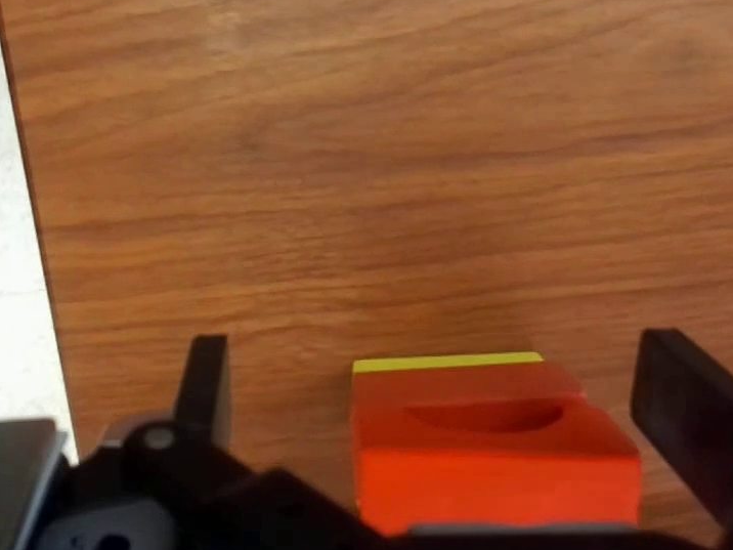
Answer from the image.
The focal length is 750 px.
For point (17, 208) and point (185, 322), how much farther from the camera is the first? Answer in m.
Approx. 0.766 m
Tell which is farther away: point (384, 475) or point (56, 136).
Point (56, 136)
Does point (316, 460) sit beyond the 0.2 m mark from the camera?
Yes
